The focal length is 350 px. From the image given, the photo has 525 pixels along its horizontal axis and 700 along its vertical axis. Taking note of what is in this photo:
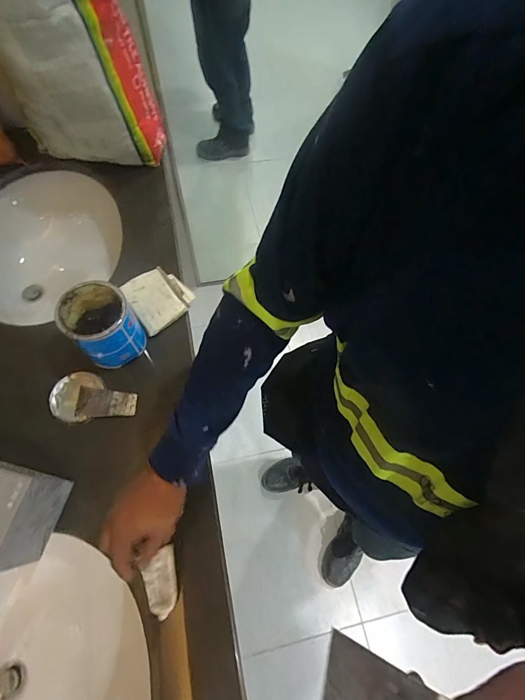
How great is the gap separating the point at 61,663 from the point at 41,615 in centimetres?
8.8

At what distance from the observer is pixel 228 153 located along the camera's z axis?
7.032ft

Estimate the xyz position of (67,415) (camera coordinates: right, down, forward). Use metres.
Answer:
(-0.333, 0.112, 0.592)

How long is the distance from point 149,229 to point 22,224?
1.017 feet

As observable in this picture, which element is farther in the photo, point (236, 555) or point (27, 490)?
point (236, 555)

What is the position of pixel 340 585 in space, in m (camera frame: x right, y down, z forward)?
(0.272, 0.824, 1.212)

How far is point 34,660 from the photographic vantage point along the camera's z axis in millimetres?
621

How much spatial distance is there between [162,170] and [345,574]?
4.502 ft

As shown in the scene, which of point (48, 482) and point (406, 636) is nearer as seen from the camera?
point (48, 482)

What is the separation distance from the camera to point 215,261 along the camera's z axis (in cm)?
169.2

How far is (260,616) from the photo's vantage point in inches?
46.31

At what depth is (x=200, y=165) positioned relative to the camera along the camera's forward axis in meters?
2.10

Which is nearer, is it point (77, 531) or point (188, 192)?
point (77, 531)

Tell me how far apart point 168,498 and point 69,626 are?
0.47m

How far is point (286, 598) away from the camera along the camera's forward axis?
3.973 feet

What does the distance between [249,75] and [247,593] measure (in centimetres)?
278.5

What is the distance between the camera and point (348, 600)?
1.21m

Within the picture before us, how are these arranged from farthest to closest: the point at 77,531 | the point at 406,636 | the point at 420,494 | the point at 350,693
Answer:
1. the point at 406,636
2. the point at 77,531
3. the point at 420,494
4. the point at 350,693

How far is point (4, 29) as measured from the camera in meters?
0.54

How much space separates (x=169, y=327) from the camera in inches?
26.63

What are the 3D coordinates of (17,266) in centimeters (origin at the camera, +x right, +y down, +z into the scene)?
(-62.6, -21.2, 88.5)

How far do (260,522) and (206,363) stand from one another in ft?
3.57

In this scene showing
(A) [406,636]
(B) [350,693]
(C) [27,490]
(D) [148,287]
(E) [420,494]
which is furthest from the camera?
(A) [406,636]
